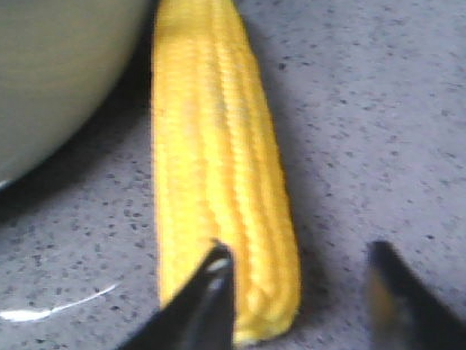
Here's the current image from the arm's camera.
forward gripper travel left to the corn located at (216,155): 7.9 cm
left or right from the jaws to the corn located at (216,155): left
